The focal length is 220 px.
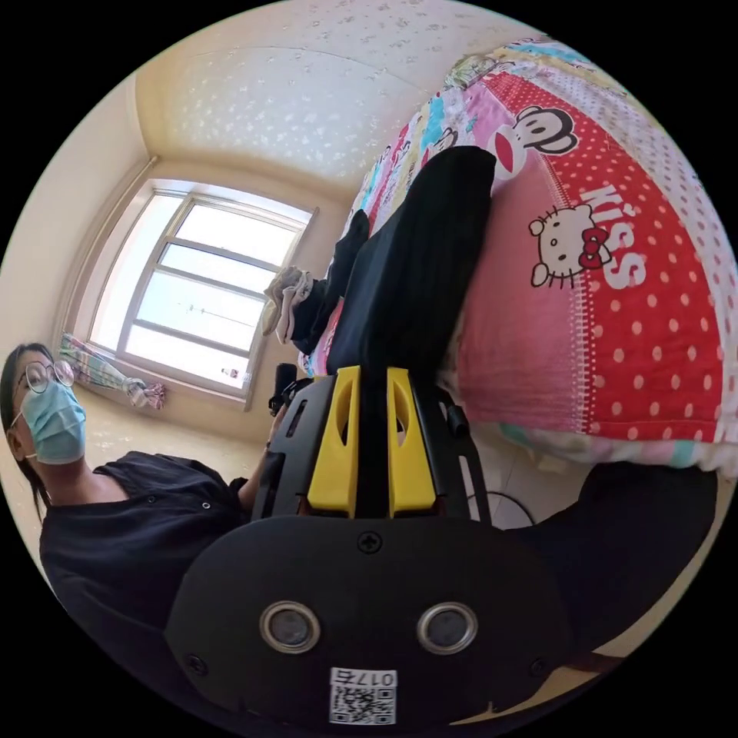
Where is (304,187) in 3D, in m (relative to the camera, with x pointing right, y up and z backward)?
(-0.521, 1.548, -1.319)

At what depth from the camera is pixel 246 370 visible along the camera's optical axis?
56.91 inches

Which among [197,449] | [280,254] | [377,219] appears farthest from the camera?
[280,254]

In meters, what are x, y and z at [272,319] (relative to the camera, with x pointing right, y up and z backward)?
(-0.332, 0.201, -0.691)

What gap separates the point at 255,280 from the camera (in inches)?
57.46

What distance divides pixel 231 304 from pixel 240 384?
0.623 m

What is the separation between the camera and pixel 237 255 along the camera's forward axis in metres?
1.363

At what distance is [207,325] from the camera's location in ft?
4.413

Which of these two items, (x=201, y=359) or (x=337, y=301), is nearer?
(x=337, y=301)

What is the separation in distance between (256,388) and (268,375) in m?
0.130

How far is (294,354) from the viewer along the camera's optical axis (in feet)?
5.040

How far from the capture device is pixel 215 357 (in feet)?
4.555

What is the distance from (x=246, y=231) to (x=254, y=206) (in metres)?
0.231

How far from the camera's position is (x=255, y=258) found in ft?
4.681

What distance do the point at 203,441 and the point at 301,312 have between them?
1.137 meters

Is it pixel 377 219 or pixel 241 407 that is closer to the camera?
pixel 377 219

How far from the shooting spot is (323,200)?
1.394m

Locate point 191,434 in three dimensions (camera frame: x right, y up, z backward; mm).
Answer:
(-1176, -378, -1121)

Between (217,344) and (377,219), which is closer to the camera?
(377,219)

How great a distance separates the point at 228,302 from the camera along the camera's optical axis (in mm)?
1398

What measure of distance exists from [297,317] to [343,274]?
227 millimetres

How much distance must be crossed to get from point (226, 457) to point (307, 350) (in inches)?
36.48

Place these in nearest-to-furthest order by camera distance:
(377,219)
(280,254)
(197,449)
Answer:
(377,219) < (197,449) < (280,254)
